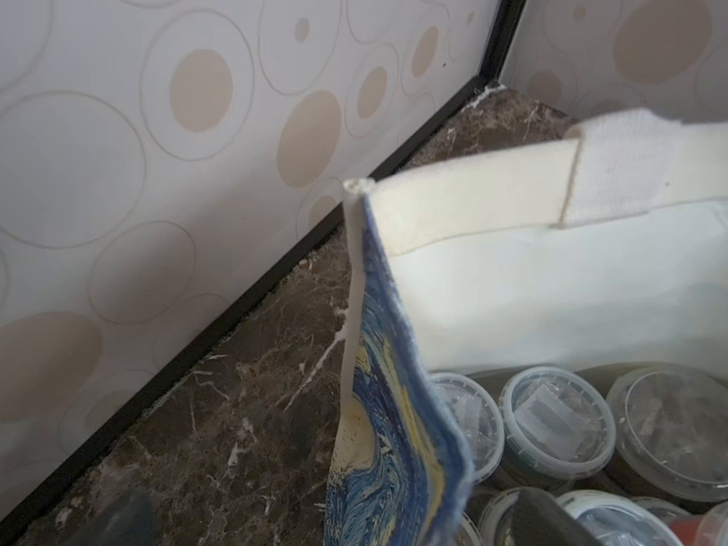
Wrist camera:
I need the width of one of the seed jars. Answer: 69 mm or so.
the depth at the seed jars? Answer: 240 mm, roughly.
